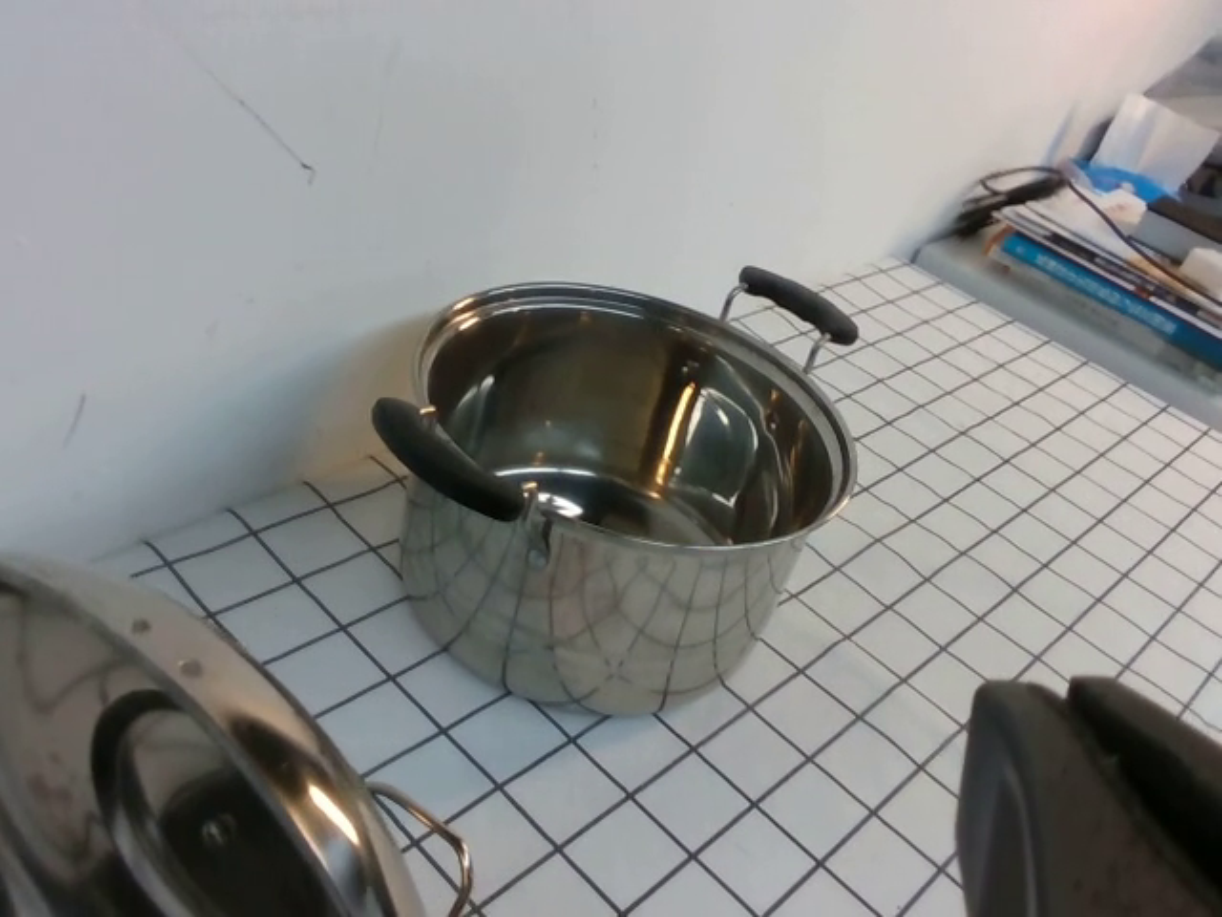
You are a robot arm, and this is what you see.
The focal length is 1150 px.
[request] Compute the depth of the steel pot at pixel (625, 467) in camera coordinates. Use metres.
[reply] Approximately 0.690 metres.
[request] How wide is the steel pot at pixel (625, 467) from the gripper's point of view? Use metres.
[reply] About 0.213 metres.
